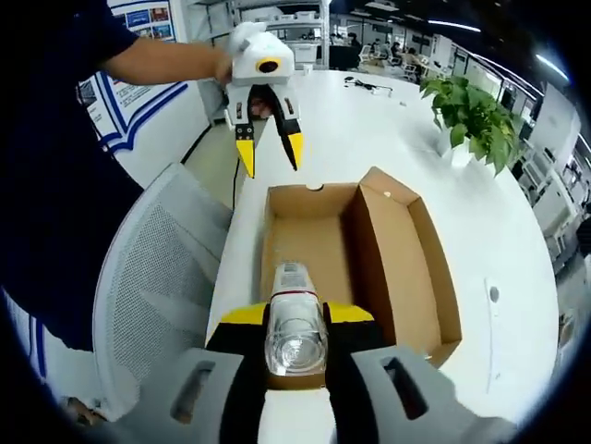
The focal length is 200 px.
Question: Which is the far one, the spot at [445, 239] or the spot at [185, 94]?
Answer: The spot at [185, 94], it's more distant.

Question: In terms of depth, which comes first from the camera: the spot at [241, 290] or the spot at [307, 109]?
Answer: I'd say the spot at [241, 290].

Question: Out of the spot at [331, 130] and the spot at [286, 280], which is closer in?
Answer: It looks like the spot at [286, 280] is nearer.

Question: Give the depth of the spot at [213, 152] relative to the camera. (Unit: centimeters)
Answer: I'd say 185.4 centimeters.

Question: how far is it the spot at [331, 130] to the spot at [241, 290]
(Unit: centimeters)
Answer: The distance is about 53.4 centimeters.

